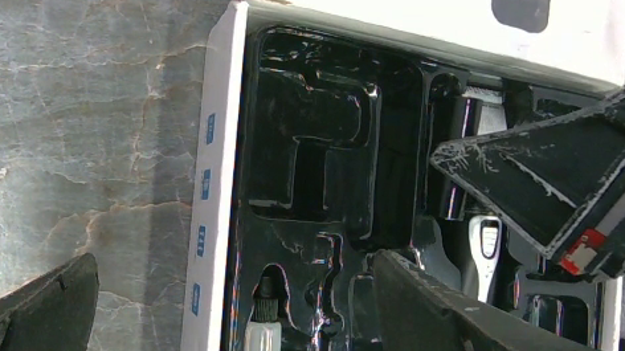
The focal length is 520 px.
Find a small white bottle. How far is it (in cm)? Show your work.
Location: (264, 331)
Opposite edges: (245, 330), (281, 332)
Size in the image = sqrt((281 - 245)^2 + (332 - 330)^2) = 36 px
Actual size ≈ 1.9 cm
Depth = focal length * actual size / size in the image = 520 * 1.9 / 36 = 27.4 cm
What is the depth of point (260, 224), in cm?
25.5
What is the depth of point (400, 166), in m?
0.305
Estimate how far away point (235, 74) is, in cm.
24.4
